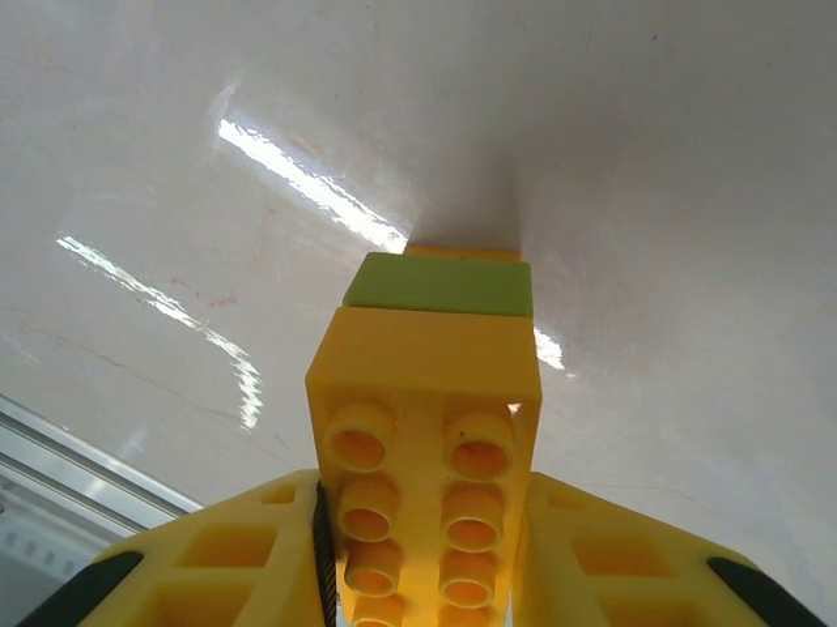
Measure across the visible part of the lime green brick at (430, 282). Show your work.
Actual span ≈ 3.2 cm
Edges: (353, 278), (531, 289)
Span in the image = sqrt((531 - 353)^2 + (289 - 278)^2) = 178 px
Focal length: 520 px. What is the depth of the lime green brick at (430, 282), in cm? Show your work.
Distance from the camera = focal length * actual span / span in the image = 520 * 3.2 / 178 = 9.3 cm
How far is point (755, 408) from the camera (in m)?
0.15
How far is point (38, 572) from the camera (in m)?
0.29
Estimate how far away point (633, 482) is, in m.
0.17
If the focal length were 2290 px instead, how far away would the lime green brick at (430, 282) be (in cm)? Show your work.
Distance from the camera = focal length * actual span / span in the image = 2290 * 3.2 / 178 = 41.2 cm
